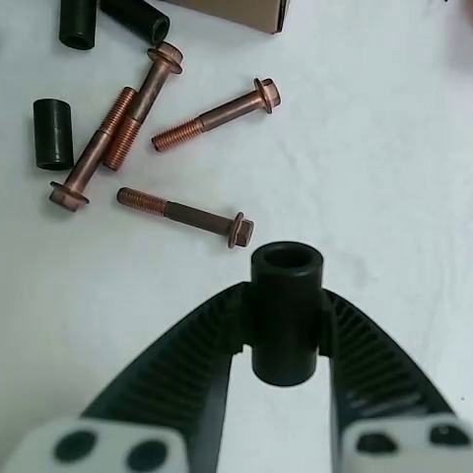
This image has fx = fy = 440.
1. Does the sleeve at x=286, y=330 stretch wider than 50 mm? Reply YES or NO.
NO
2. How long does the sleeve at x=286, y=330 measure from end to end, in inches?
roughly 1.8 in
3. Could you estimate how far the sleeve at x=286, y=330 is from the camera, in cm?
roughly 12.9 cm
